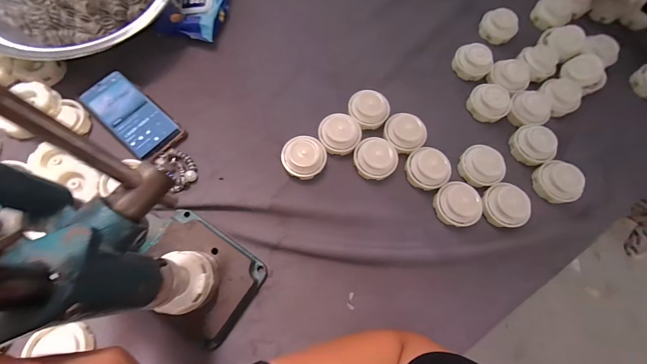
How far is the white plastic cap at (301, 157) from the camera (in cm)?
40.2
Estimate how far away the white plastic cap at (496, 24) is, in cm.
50.4
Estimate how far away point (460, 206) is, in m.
0.370
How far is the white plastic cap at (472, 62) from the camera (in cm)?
46.7
